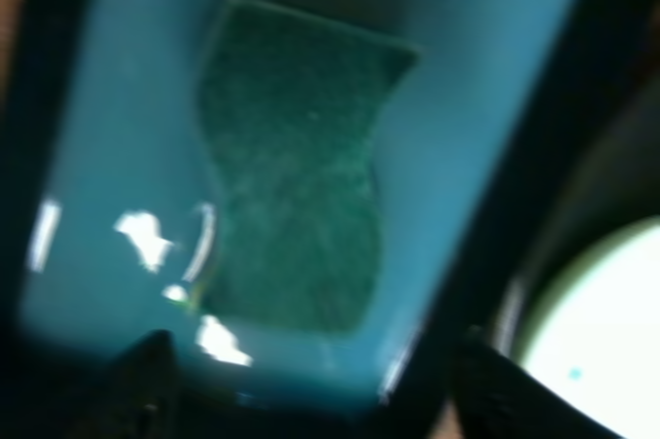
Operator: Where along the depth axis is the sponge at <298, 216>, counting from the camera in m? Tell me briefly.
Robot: Roughly 0.181 m from the viewpoint.
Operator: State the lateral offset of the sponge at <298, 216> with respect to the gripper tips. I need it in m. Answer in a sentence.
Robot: It's 0.005 m left.
